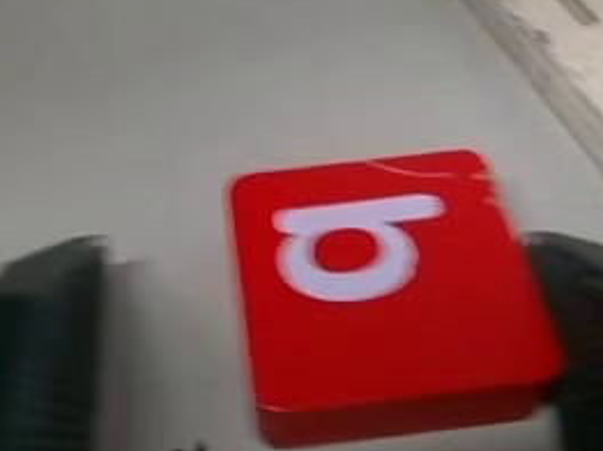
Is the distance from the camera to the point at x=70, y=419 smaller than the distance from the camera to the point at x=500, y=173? yes
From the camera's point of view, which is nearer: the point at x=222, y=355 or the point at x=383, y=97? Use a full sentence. Between the point at x=222, y=355 and the point at x=383, y=97, the one closer to the camera is the point at x=222, y=355.
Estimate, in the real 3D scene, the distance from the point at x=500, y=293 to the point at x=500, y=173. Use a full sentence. The vector from the point at x=500, y=293 to the point at x=500, y=173 has a length of 1.1 in.
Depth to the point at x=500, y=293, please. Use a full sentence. The camera sees the point at x=500, y=293 at a depth of 4.0 in.
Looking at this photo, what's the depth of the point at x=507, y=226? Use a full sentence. The point at x=507, y=226 is at a depth of 4.3 in.
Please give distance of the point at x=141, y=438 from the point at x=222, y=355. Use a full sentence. Measured in 3D, the distance from the point at x=141, y=438 to the point at x=222, y=355 is 0.5 in.
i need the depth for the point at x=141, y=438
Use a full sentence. In camera coordinates, the point at x=141, y=438 has a depth of 4.0 in.
